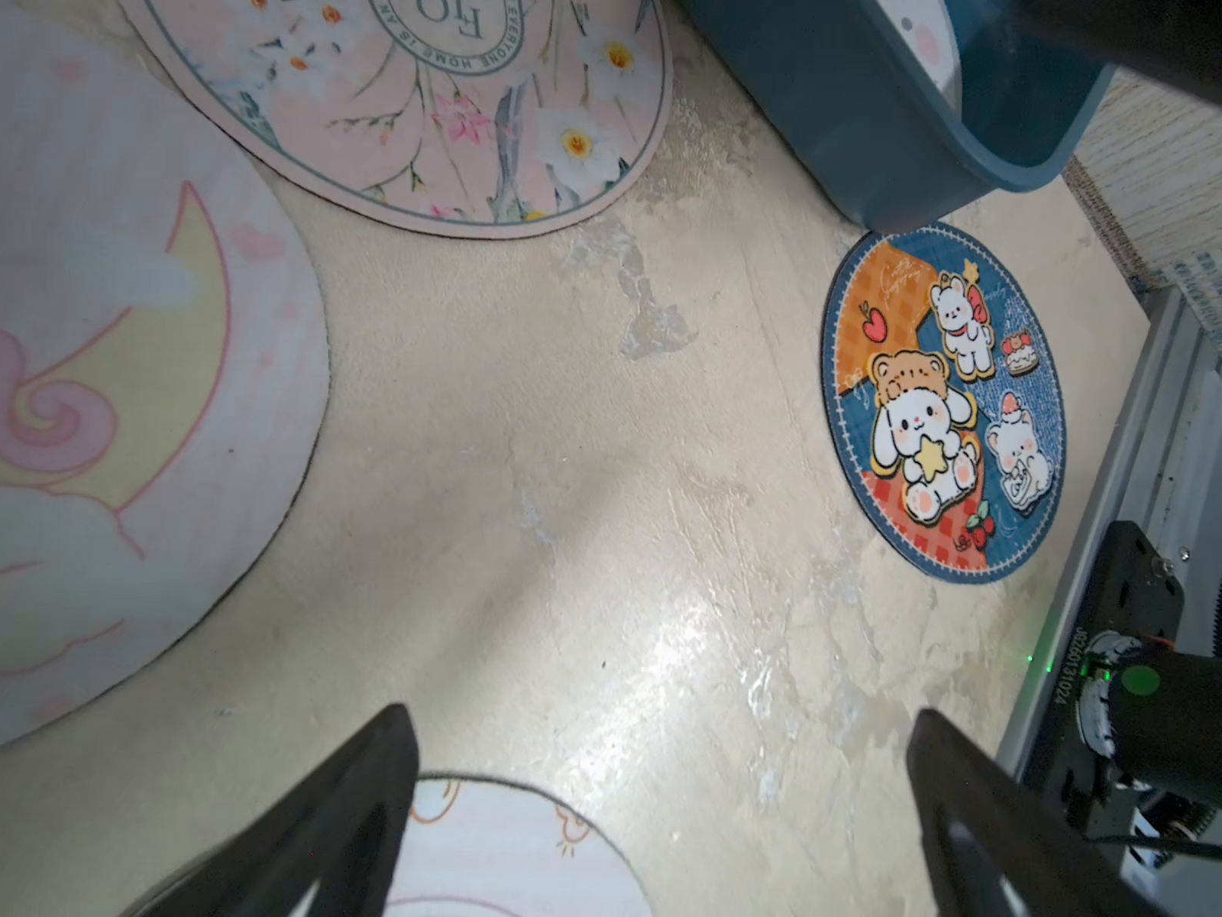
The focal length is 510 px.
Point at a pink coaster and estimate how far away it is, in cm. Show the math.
Location: (472, 119)
Opposite edges: (212, 119), (665, 119)
Size in the image = 665 - 212 = 453 px
Real size ~ 14.8 cm
Distance = focal length * real size / size in the image = 510 * 14.8 / 453 = 16.7 cm
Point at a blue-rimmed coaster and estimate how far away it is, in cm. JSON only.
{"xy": [945, 409], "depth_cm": 26.0}
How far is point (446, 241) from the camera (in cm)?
16.9
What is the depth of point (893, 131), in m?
0.203
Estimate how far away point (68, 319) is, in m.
0.127
